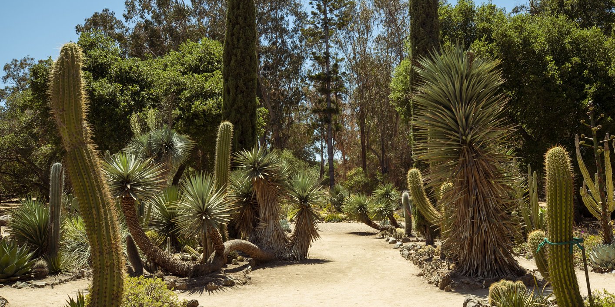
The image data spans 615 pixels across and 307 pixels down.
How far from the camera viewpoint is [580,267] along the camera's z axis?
924 cm

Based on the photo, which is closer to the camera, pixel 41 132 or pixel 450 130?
pixel 450 130

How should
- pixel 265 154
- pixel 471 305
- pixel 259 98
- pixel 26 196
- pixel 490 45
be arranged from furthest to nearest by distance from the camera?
pixel 259 98 > pixel 26 196 > pixel 490 45 > pixel 265 154 > pixel 471 305

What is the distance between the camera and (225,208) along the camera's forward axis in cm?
940

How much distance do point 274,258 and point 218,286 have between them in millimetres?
2792

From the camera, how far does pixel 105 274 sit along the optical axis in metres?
5.29

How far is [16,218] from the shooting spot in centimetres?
1033

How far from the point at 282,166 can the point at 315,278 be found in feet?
9.83

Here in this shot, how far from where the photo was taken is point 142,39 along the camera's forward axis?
1319 inches

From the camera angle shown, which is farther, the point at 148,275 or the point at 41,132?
the point at 41,132

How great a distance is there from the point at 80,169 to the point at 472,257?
6823mm

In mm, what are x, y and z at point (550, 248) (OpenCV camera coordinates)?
(2545, 999, 4776)

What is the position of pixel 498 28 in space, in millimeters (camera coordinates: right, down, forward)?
(7354, -4814, 17480)

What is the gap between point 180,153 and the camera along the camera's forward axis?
13.5 m

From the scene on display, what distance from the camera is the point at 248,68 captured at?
1489 cm

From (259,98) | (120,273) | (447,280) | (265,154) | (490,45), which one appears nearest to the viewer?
(120,273)

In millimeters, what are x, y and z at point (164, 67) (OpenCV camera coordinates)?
(-6597, -3994, 22294)

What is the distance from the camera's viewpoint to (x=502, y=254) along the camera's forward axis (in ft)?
27.9

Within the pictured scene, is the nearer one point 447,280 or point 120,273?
point 120,273

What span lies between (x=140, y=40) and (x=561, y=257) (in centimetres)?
3324

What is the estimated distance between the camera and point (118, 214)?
11.6 metres

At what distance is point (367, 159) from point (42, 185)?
24.3 m

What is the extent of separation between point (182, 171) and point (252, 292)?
1235 centimetres
